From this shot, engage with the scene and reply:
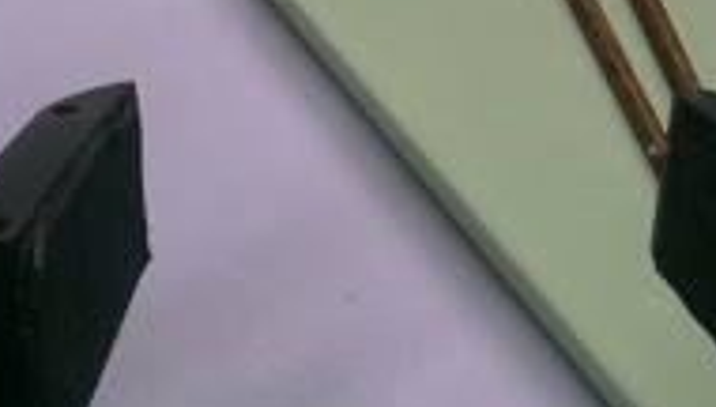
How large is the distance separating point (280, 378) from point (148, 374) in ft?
0.085

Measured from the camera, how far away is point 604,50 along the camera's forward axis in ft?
0.711

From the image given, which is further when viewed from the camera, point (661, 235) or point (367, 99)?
point (367, 99)

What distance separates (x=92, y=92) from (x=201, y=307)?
7.9cm

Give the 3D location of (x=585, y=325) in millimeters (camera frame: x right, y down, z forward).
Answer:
(49, 26, 181)

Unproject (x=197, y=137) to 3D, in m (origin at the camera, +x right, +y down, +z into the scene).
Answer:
(-0.037, -0.015, 0.187)

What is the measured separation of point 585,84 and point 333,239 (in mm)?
81

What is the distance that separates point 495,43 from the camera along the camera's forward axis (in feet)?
0.694

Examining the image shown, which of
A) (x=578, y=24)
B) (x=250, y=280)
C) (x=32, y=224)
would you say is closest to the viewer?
(x=32, y=224)

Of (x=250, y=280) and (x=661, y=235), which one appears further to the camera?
(x=250, y=280)

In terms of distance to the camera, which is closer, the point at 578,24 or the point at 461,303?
the point at 461,303

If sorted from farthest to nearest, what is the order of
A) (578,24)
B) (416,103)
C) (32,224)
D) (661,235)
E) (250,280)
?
(578,24), (416,103), (250,280), (661,235), (32,224)

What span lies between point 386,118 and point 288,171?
0.084ft

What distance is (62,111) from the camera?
95 mm

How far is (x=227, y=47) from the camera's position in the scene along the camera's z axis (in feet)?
0.657

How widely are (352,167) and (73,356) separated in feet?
0.386

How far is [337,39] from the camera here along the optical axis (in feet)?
0.641

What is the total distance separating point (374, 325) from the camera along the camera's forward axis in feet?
0.575

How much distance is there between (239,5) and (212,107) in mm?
32

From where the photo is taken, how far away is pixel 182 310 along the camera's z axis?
0.168 metres

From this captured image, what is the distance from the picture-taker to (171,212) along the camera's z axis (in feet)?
0.582

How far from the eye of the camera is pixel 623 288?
0.609 ft

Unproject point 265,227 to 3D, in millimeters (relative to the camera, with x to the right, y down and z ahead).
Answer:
(-20, 5, 180)
